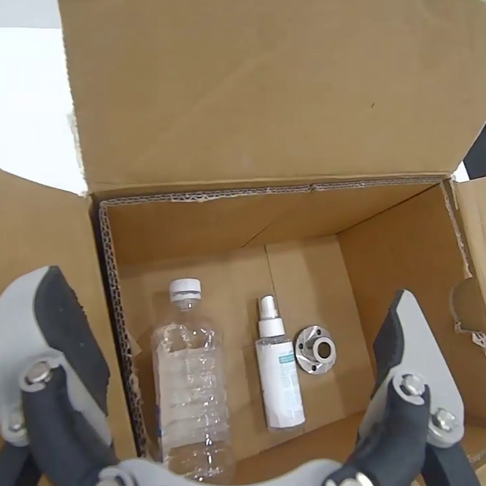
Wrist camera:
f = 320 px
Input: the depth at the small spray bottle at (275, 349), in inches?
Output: around 12.6 in
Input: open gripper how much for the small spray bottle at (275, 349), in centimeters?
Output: around 3.7 cm
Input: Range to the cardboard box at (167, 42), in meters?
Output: around 0.133 m
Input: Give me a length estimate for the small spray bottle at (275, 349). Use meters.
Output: around 0.132 m
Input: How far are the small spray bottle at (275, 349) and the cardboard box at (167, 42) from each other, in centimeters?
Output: around 26.4 cm
